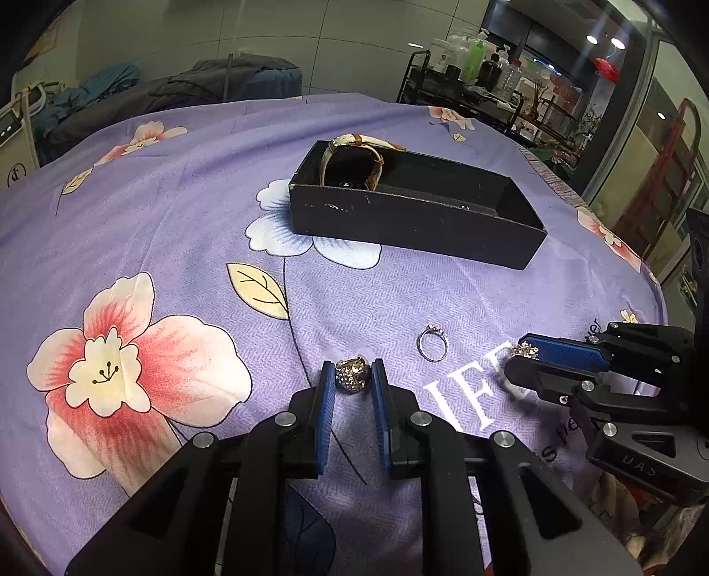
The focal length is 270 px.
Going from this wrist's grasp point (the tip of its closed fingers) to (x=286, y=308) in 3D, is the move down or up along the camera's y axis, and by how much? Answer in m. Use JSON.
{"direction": "up", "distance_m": 0.029}

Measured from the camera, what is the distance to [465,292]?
177mm

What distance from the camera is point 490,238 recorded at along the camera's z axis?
181mm

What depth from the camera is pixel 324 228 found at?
19.1 cm

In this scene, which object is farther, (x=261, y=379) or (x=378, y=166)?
(x=378, y=166)

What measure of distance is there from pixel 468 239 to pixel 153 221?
0.856 ft

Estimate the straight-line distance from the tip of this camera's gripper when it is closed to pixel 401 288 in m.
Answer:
0.066

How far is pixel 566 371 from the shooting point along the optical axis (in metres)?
0.098

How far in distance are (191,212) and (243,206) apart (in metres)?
0.048

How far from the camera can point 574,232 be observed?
0.259m

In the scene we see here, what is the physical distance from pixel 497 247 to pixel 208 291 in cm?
20.7

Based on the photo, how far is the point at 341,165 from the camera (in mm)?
229

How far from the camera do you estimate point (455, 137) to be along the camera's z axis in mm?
393

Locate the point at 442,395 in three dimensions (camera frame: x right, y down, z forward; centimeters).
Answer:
(4.7, 5.1, 13.2)

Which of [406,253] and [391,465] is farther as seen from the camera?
[406,253]

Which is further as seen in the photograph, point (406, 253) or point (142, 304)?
point (406, 253)

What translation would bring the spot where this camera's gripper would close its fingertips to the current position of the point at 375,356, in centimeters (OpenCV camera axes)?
(1.2, -0.4, 1.1)

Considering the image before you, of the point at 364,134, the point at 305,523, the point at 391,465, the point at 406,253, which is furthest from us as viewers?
the point at 364,134

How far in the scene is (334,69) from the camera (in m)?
1.009

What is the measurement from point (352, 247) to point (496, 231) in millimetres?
107

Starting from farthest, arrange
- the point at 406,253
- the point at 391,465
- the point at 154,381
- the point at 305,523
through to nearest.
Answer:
the point at 406,253
the point at 154,381
the point at 305,523
the point at 391,465

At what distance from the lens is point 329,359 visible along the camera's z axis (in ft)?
0.449

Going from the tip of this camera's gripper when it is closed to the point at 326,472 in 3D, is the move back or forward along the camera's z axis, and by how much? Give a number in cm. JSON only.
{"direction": "back", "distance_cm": 2.9}

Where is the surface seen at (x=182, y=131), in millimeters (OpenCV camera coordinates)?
(-282, -273, 316)

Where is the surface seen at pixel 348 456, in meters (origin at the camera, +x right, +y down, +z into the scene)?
(-0.003, 0.071, 0.108)

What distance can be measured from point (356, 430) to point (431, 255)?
136 millimetres

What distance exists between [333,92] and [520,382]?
150.4cm
